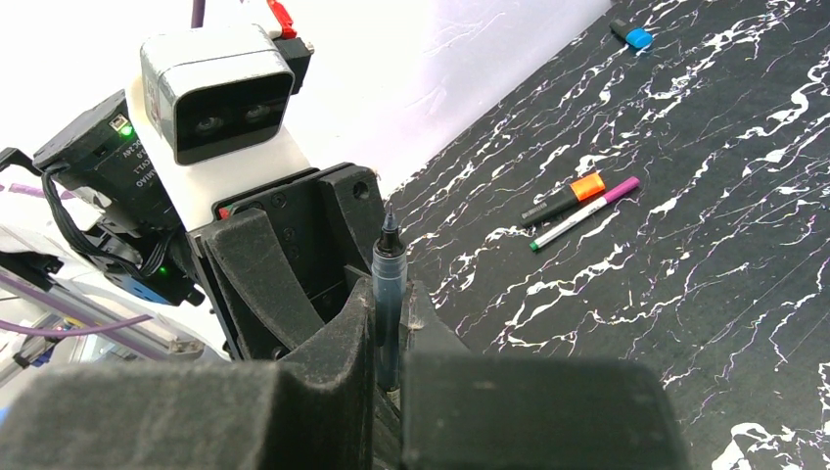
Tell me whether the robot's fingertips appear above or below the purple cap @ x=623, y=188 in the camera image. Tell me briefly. In the camera image, the robot's fingertips are below the purple cap @ x=623, y=188.
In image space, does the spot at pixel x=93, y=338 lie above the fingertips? No.
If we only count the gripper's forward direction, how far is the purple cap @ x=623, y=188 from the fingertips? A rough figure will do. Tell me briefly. 0.27 meters more.
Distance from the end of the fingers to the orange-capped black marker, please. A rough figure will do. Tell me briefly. That's about 0.42 meters.
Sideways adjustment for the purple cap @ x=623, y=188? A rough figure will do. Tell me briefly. Around 0.25 meters to the right.
